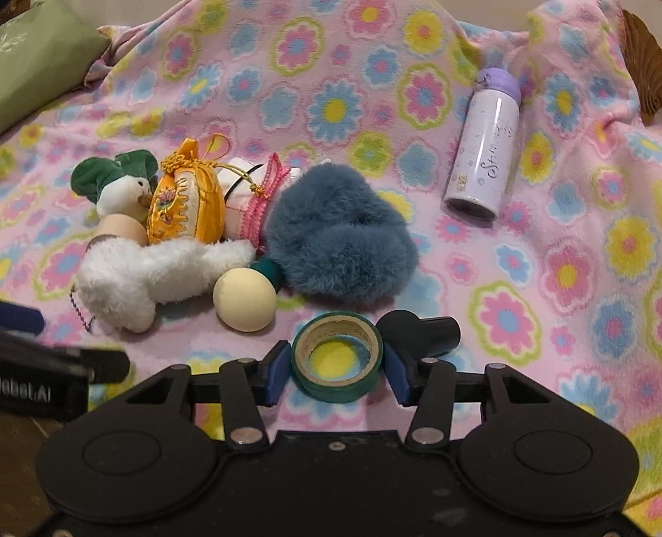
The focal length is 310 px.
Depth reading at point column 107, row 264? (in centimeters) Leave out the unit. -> 12.7
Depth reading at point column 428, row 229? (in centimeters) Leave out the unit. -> 29.3
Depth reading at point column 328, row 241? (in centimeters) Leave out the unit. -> 18.4
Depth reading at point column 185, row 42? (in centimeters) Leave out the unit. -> 29.8
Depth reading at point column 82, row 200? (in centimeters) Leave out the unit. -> 24.6
